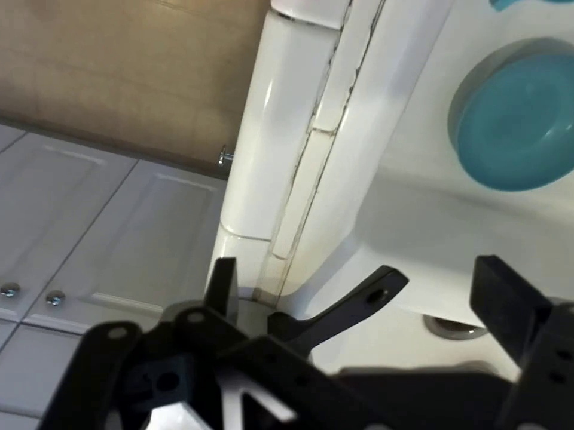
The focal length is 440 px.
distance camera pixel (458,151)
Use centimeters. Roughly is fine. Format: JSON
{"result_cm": 45}
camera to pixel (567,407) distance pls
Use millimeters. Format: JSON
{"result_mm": 76}
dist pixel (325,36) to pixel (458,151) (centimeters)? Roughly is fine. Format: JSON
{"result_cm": 26}
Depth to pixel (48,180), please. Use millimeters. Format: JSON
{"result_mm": 1044}
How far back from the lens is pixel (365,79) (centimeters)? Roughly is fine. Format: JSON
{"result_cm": 26}
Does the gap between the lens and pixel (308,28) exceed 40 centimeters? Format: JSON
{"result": false}
